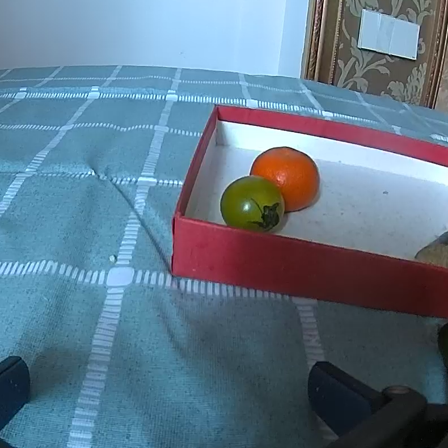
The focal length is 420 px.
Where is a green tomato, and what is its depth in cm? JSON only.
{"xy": [252, 200], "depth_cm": 21.7}
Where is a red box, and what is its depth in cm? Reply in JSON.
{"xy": [434, 180], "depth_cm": 32.0}
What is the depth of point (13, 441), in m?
0.133
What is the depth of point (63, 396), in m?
0.151
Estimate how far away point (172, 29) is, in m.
0.779
